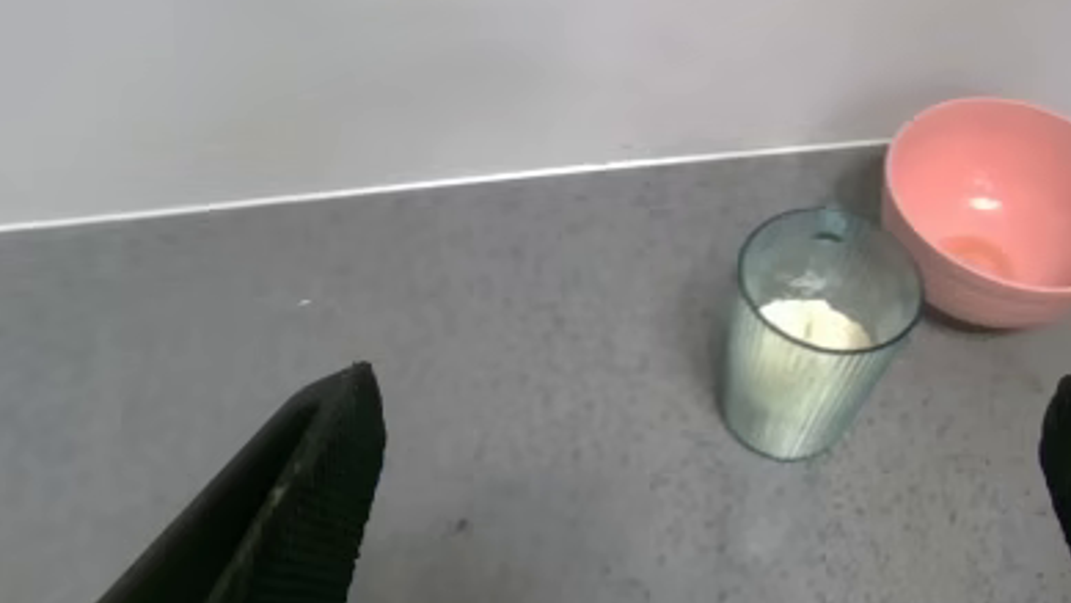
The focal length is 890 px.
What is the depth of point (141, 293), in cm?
50.2
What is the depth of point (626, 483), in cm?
45.7
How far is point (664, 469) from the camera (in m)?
0.463
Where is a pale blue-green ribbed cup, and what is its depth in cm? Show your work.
Pixel: (830, 298)
Edge pixels: (733, 433), (869, 223)
Size in pixels = sqrt((869 - 733)^2 + (433 - 223)^2) = 250 px
Physical size: about 12.2 cm
Depth = focal length * physical size / size in pixels = 890 * 12.2 / 250 = 43.4 cm
